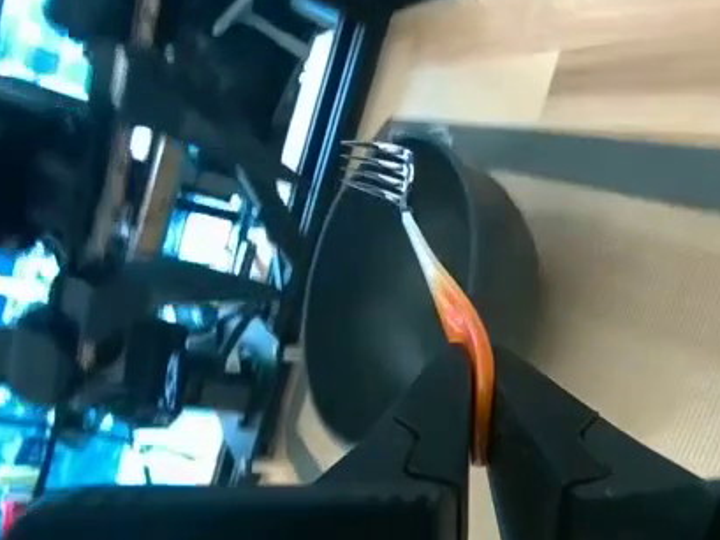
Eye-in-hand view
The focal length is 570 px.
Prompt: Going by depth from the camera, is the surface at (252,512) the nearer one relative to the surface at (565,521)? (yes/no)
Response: Yes

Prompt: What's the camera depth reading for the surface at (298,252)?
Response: Roughly 20.2 inches from the viewpoint.

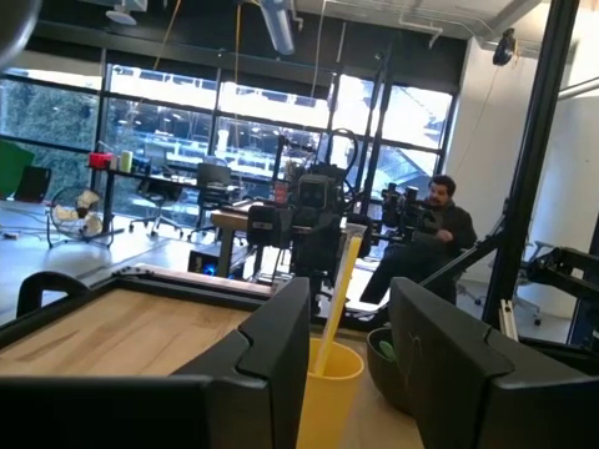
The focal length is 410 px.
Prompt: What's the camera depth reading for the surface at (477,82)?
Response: Roughly 166.6 inches from the viewpoint.

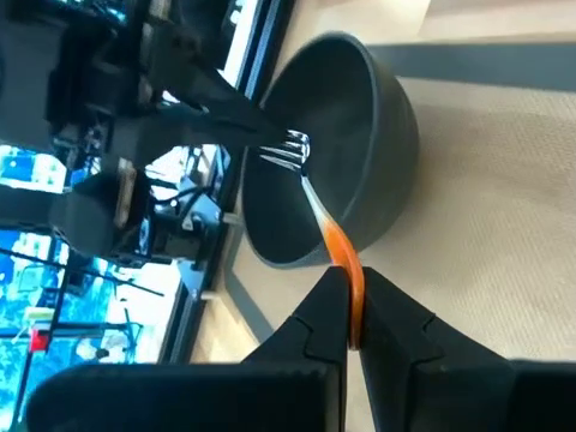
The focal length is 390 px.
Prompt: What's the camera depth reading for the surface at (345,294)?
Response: Roughly 3.4 inches from the viewpoint.

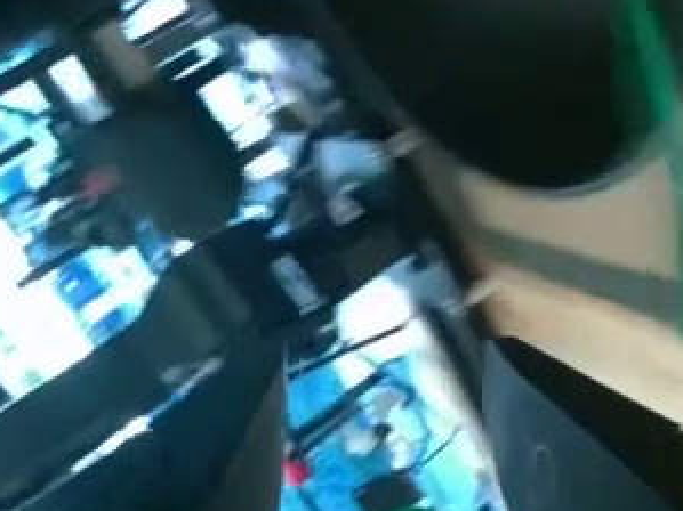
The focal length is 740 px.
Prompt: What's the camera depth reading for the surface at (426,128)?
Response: Roughly 9.2 inches from the viewpoint.

